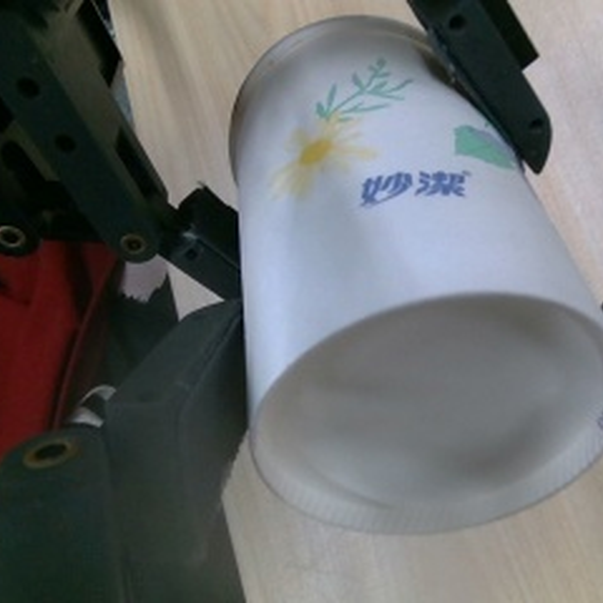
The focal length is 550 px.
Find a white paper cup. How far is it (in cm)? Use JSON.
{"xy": [443, 373], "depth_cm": 6.6}
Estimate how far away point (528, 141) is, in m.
0.108
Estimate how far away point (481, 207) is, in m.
0.071
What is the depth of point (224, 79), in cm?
21.5
